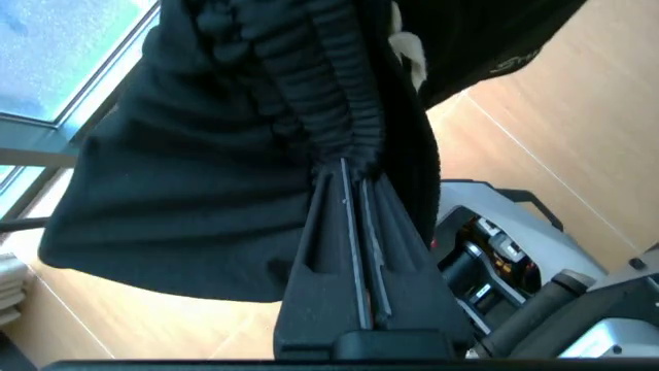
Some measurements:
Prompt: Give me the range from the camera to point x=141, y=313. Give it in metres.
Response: That's 1.324 m.

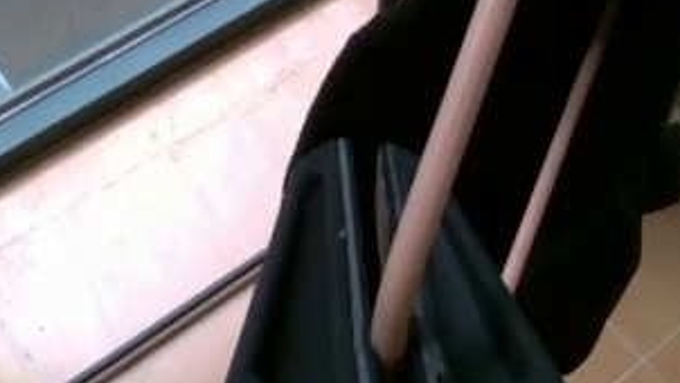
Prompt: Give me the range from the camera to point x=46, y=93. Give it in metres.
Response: That's 1.432 m.

